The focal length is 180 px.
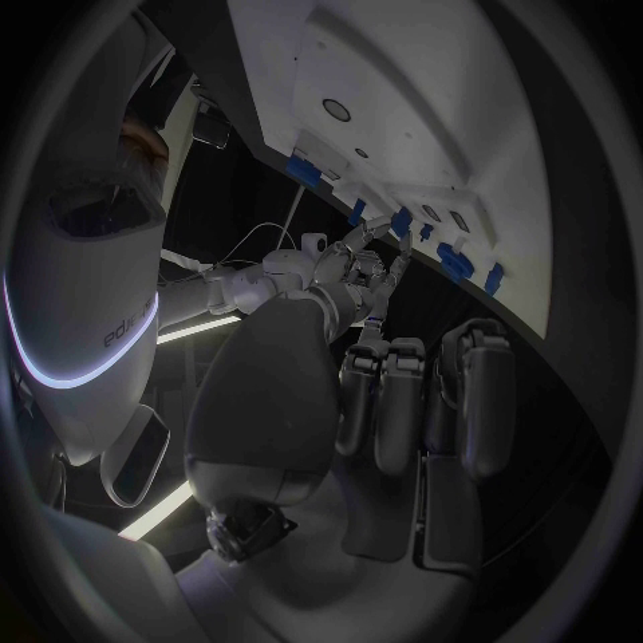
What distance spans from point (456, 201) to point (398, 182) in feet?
0.200

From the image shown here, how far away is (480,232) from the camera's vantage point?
0.351ft

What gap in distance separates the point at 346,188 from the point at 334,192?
0.071 m

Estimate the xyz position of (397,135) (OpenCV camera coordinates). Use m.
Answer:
(0.046, -0.093, 0.086)

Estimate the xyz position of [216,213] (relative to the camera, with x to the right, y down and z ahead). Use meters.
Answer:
(-0.809, -0.650, 1.149)

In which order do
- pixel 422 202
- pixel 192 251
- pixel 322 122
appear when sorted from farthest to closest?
1. pixel 192 251
2. pixel 422 202
3. pixel 322 122

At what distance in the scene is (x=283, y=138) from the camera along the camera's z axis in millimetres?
222

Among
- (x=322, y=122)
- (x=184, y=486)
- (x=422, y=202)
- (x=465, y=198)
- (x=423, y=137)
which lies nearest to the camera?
(x=423, y=137)

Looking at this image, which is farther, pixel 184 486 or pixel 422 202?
pixel 184 486

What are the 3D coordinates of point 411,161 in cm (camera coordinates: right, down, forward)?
(6.2, -9.0, 10.1)

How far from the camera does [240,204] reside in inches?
44.13

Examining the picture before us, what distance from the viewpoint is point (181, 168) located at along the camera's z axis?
0.925 metres

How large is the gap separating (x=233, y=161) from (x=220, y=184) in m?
0.168

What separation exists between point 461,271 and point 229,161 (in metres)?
1.477

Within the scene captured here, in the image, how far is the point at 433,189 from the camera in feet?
0.407

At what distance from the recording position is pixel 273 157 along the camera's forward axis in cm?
41.7

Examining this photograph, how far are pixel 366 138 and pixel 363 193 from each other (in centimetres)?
14.4

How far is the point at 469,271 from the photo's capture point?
0.676 feet

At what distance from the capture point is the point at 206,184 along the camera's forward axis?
1.052m

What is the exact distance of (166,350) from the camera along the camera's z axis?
5.773 feet

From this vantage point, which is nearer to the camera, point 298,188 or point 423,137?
point 423,137

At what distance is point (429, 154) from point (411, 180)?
0.046m

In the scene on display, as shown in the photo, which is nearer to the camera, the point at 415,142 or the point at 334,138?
the point at 415,142
